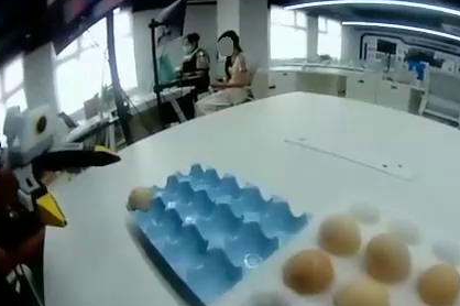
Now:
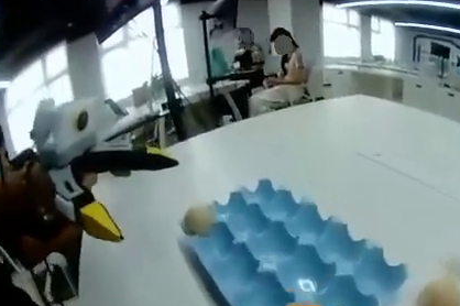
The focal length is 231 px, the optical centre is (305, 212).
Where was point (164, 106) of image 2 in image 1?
[113, 113]
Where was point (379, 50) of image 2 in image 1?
[325, 49]
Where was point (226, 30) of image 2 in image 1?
[173, 37]
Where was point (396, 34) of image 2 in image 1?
[343, 33]
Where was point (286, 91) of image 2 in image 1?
[230, 95]
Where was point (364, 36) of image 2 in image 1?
[311, 37]
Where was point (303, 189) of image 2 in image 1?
[229, 169]
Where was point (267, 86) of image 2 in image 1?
[213, 91]
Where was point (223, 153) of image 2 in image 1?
[166, 150]
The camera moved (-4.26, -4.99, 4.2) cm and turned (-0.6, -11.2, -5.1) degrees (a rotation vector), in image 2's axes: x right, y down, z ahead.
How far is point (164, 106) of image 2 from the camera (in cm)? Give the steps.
Match in image 1: (113, 113)
Lens distortion: too large to triangulate
Depth ≈ 67.4 cm
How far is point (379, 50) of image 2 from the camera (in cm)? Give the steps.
Match in image 1: (325, 49)
Lens distortion: too large to triangulate
Depth ≈ 492.7 cm
